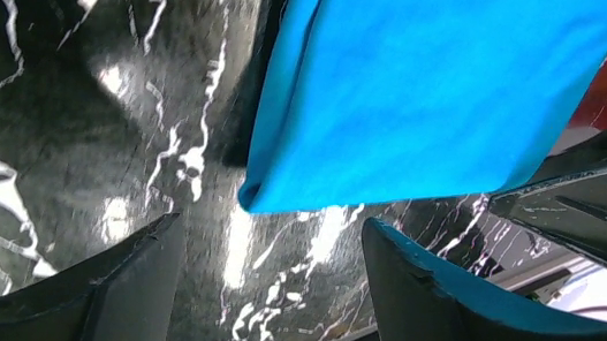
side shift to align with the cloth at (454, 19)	7.0 centimetres to the right
